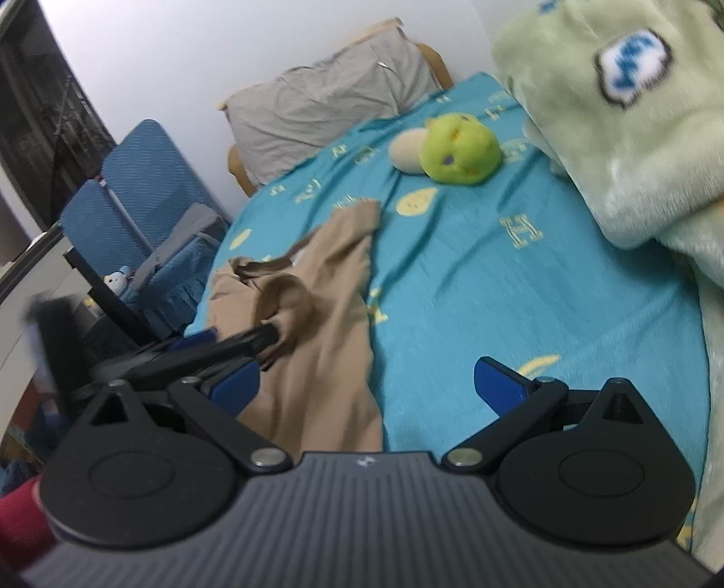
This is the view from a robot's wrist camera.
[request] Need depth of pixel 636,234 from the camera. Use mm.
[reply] 167 millimetres.
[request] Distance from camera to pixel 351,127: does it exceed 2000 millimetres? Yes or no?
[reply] No.
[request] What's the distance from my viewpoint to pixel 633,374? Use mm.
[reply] 167 millimetres.
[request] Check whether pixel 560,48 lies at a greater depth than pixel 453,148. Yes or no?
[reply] No.
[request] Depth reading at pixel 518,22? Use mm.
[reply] 241 millimetres.
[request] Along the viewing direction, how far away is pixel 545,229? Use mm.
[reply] 329 millimetres.
